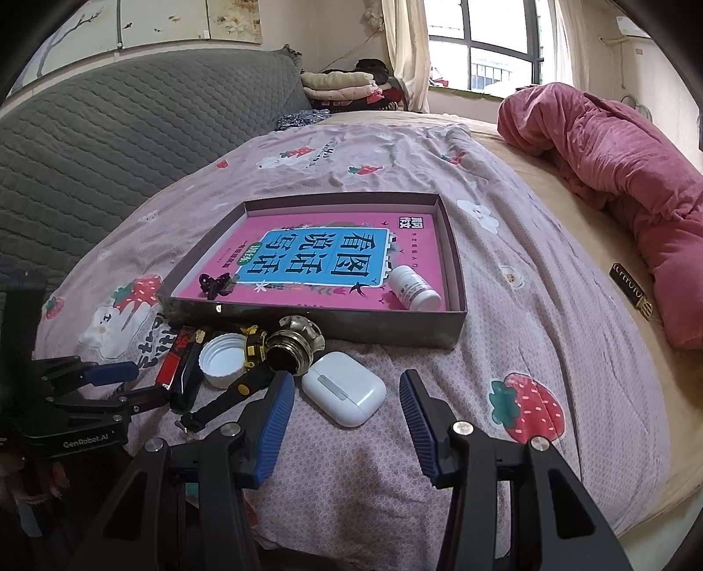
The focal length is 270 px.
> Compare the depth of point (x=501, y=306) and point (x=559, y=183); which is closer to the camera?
point (x=501, y=306)
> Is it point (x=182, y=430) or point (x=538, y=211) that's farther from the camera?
point (x=538, y=211)
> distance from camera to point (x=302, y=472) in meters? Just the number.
0.15
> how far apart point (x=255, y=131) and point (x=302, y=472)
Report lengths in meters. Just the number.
1.38
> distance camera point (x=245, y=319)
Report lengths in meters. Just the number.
0.22
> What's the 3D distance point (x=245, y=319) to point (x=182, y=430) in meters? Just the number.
0.11
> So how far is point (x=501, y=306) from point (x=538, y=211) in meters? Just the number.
0.31
